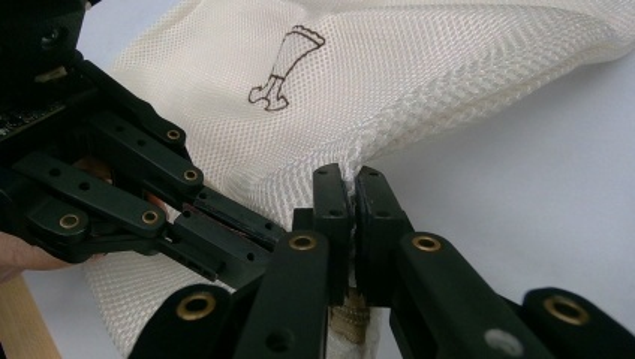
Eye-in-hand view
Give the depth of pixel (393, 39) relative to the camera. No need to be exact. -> 23 centimetres
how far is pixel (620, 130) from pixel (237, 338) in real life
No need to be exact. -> 22 centimetres
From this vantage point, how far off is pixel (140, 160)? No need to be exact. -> 13 centimetres
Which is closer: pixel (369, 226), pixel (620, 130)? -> pixel (369, 226)
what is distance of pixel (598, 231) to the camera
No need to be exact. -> 15 centimetres
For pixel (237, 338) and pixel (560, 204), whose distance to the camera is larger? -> pixel (560, 204)
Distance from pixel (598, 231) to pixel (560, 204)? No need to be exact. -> 2 centimetres
